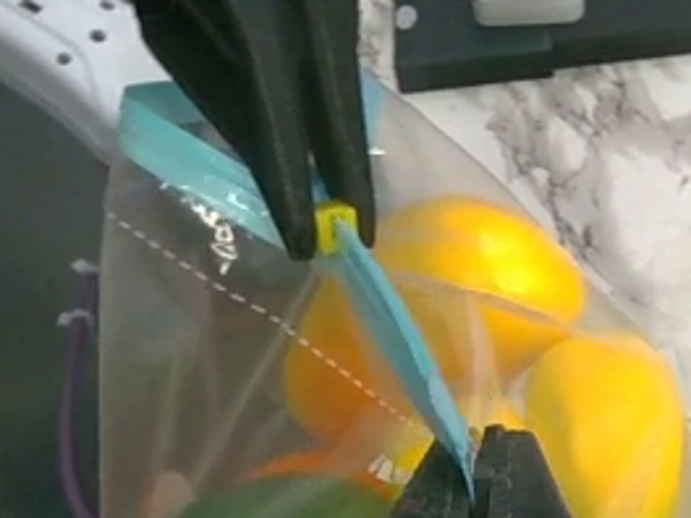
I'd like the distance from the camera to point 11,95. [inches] about 29.0 inches
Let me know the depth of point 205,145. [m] about 0.250 meters
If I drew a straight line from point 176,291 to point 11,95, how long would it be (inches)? about 21.1 inches
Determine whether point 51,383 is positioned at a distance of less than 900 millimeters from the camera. yes
